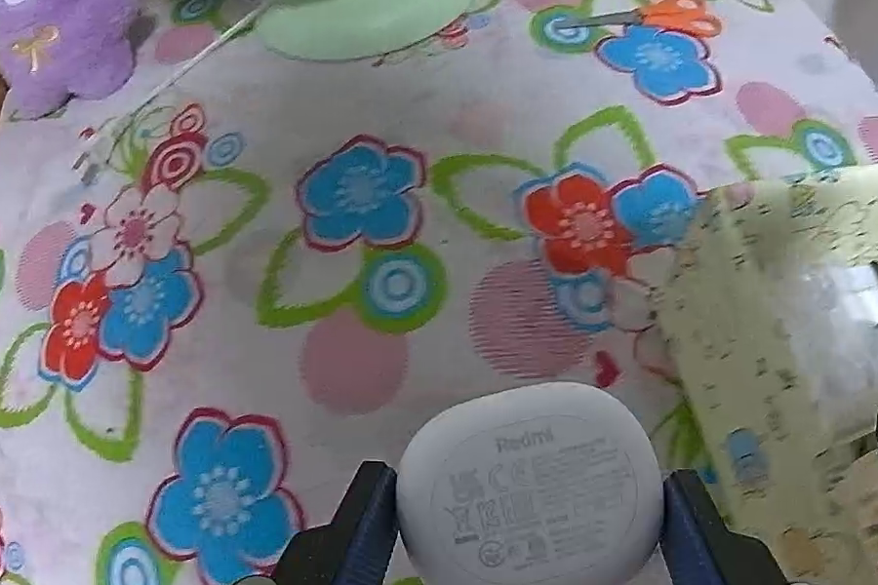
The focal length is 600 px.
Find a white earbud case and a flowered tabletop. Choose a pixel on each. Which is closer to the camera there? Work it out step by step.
White earbud case: at (531, 500), depth ~ 10.6 cm
Flowered tabletop: at (363, 110), depth ~ 35.0 cm
Comparison: 10.6 < 35.0
Answer: white earbud case
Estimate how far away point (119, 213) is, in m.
0.315
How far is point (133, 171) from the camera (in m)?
0.331
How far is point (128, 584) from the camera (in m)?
0.227
